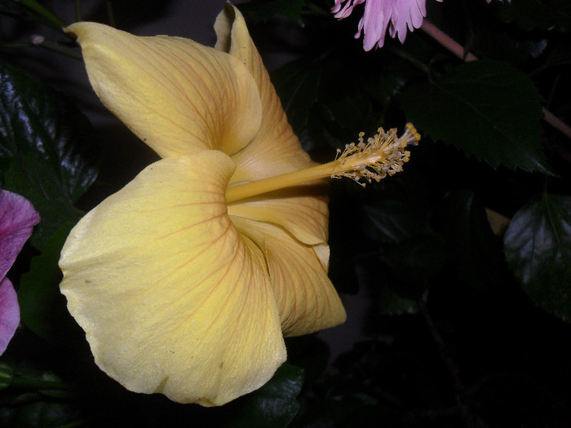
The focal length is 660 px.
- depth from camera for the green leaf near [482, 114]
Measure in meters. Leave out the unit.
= 0.280
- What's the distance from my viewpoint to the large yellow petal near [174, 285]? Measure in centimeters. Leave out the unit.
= 16.5
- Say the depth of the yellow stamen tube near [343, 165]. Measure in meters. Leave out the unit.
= 0.216
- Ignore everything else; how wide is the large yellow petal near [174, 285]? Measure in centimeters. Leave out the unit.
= 6.0
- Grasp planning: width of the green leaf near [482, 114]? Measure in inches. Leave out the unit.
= 1.7
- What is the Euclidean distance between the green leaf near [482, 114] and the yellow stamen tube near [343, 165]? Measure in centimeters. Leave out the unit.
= 9.5
